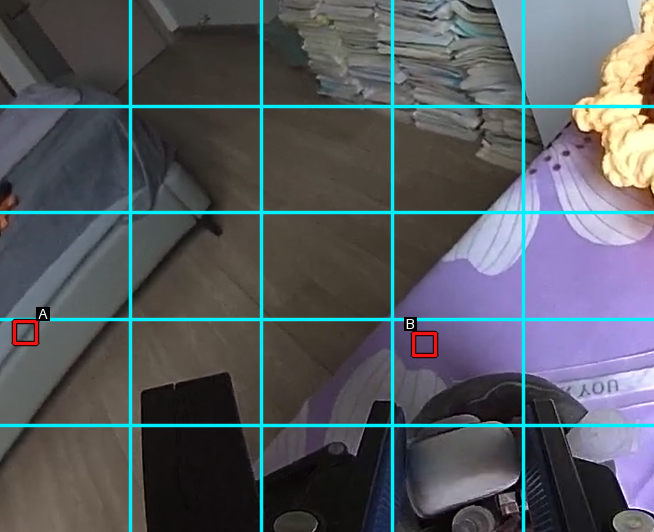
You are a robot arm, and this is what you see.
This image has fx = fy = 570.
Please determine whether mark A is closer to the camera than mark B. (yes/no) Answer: No.
